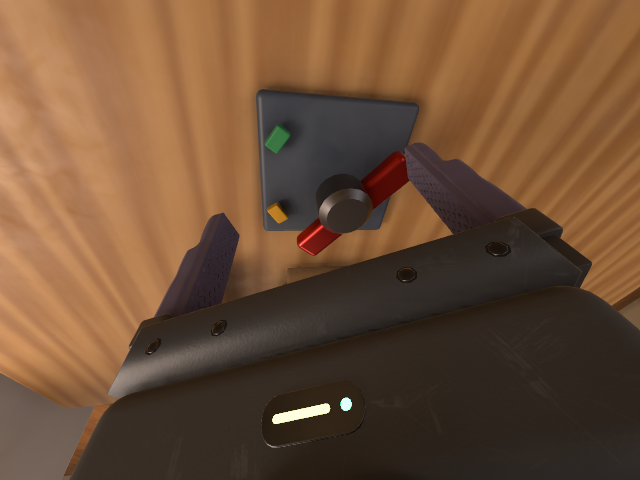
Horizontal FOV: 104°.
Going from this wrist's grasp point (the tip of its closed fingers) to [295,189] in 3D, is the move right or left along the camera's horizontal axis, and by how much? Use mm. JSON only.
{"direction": "left", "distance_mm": 23}

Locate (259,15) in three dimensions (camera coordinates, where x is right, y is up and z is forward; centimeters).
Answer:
(-4.4, 16.5, 18.3)

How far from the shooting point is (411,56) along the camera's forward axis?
21.4cm

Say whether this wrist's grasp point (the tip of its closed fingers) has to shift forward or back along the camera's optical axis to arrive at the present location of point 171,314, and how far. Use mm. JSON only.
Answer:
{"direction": "back", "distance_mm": 54}

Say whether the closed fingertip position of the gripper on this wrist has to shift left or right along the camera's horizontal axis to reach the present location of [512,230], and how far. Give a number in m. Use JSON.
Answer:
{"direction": "right", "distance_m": 0.049}

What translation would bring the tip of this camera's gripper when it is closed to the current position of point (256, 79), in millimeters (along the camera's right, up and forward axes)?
(-50, 107, 58)

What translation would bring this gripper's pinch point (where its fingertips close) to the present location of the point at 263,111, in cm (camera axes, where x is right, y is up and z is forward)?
(-4.5, 8.3, 6.2)

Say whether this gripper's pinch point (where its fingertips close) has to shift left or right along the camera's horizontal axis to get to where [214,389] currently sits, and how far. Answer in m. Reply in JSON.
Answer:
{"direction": "left", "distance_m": 0.019}

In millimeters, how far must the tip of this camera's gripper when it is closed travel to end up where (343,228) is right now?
76

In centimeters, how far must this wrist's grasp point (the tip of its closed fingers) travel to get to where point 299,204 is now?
13.2

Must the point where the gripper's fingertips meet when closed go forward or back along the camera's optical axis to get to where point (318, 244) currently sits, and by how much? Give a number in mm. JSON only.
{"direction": "forward", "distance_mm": 100}

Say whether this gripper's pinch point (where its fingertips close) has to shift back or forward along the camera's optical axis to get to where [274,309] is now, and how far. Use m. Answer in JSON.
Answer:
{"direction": "back", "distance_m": 0.085}

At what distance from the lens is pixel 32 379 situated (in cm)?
46.8

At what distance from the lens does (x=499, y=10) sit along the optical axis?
0.661 feet

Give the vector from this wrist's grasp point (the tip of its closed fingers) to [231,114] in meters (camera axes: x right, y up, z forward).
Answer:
(-0.076, 0.085, 0.073)

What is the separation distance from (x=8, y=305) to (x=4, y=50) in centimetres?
33.7

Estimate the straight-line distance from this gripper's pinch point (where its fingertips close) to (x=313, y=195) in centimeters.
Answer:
12.6

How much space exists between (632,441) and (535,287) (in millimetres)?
24

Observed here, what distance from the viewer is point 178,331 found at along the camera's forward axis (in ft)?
0.232

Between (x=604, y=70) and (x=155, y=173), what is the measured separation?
454mm
